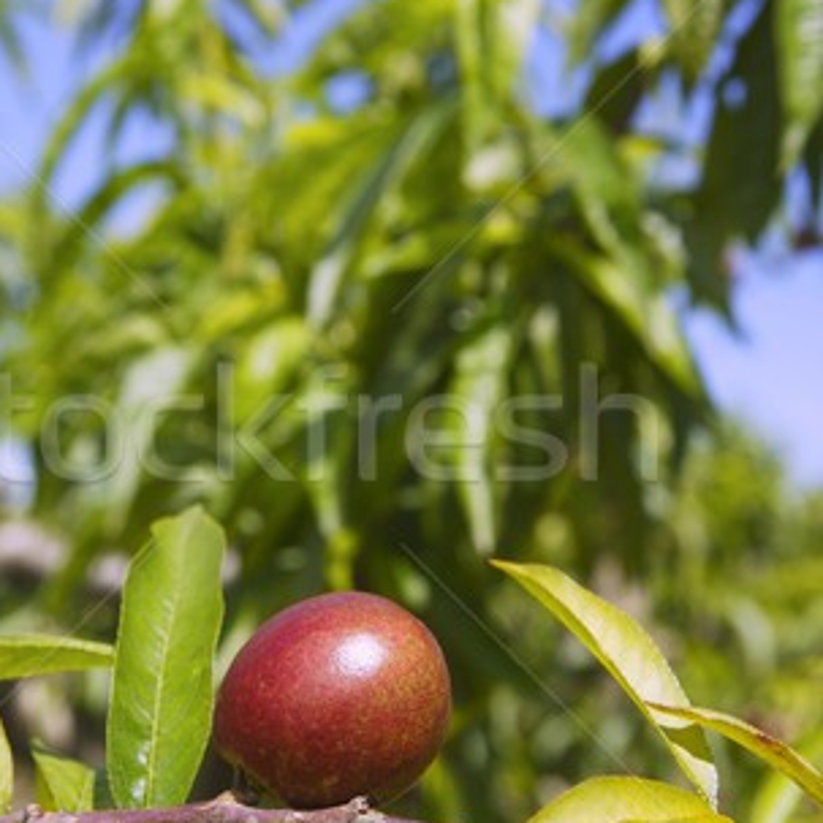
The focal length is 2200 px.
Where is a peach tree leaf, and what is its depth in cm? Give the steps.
Pixel: (167, 664)
Endpoints: (145, 805), (191, 509)
Apparent span = sqrt((191 - 145)^2 + (805 - 509)^2) = 300 px
Actual span ≈ 6.4 cm
Distance from the camera = focal length * actual span / apparent span = 2200 * 6.4 / 300 = 46.9 cm
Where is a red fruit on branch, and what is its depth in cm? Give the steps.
Pixel: (335, 702)
Endpoints: (215, 742), (444, 664)
Apparent span = sqrt((444 - 215)^2 + (742 - 664)^2) = 242 px
Actual span ≈ 4.9 cm
Distance from the camera = focal length * actual span / apparent span = 2200 * 4.9 / 242 = 44.5 cm
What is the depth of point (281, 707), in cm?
44.2
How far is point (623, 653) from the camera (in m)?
0.45
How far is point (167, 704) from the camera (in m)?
0.46
